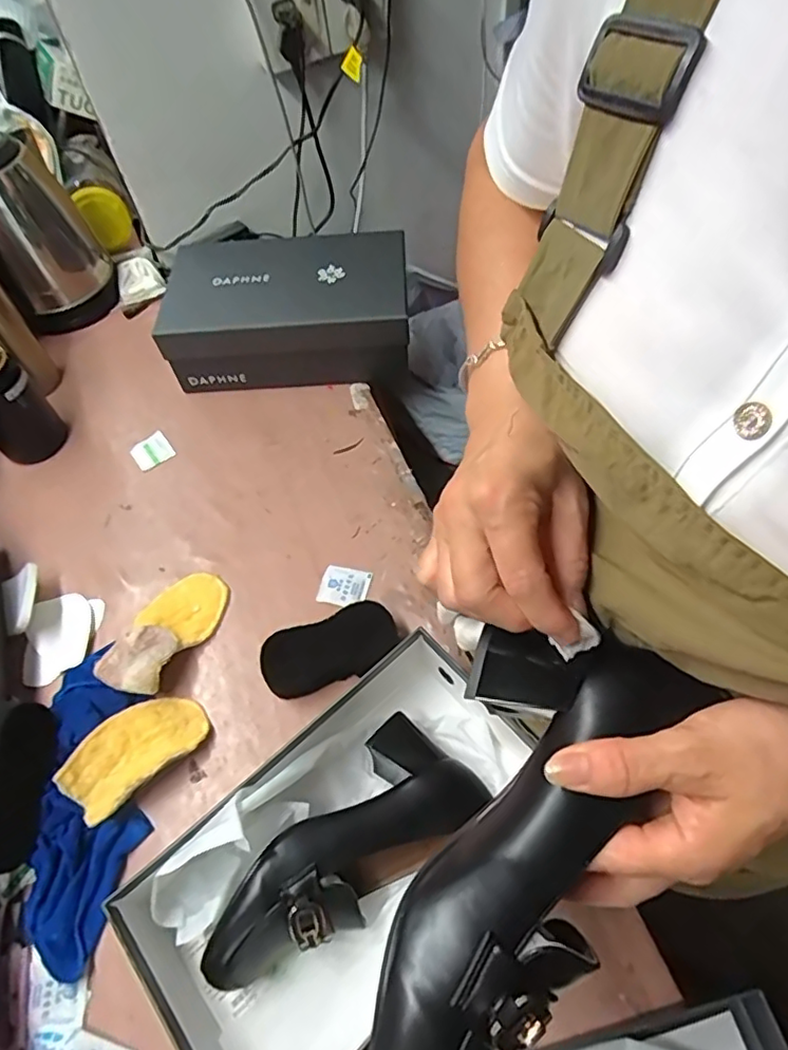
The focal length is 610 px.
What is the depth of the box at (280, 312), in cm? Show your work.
Edge pixels: (154, 321), (407, 308)
Real size ≈ 33.1 cm
Size in the image = √((407 − 154)² + (321 − 308)²) = 253 px
Depth = focal length × real size / size in the image = 610 × 33.1 / 253 = 79.8 cm
